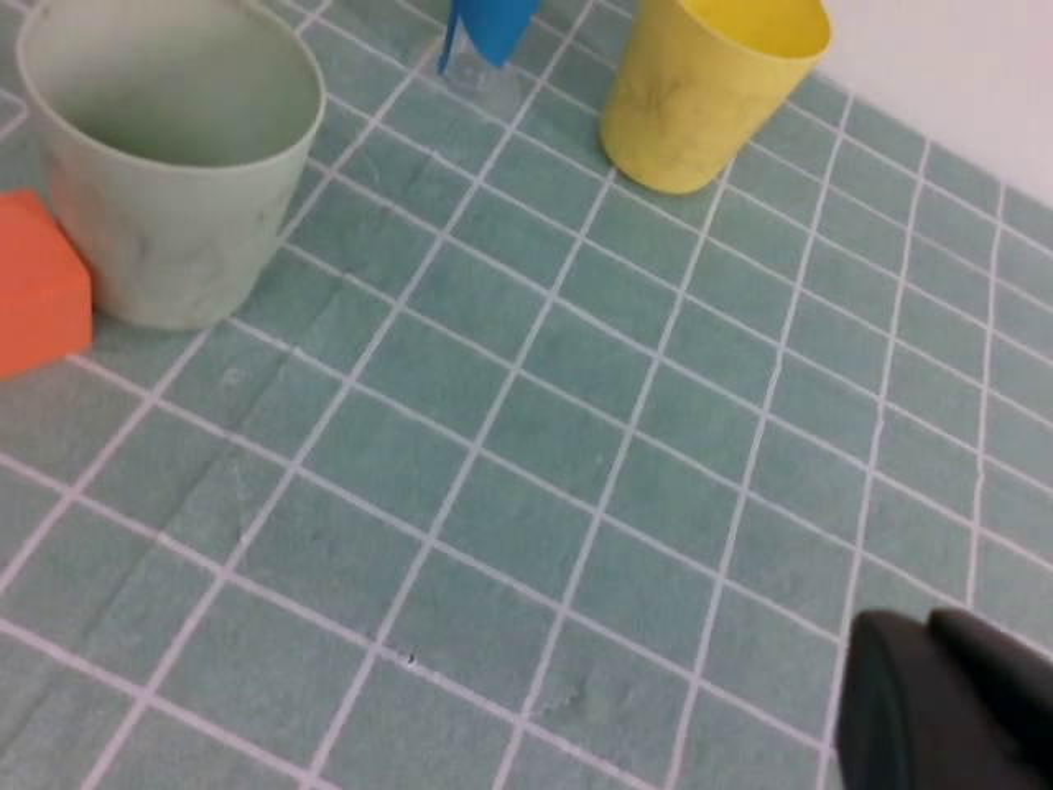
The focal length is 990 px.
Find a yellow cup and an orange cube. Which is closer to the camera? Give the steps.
Yellow cup: at (708, 69), depth ≈ 39.9 cm
Orange cube: at (45, 283), depth ≈ 28.1 cm
Depths: 28.1 < 39.9
Answer: orange cube
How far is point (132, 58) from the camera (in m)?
0.298
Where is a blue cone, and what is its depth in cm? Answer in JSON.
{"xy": [496, 23], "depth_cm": 42.3}
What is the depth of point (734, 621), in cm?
34.9
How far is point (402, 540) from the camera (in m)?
0.320
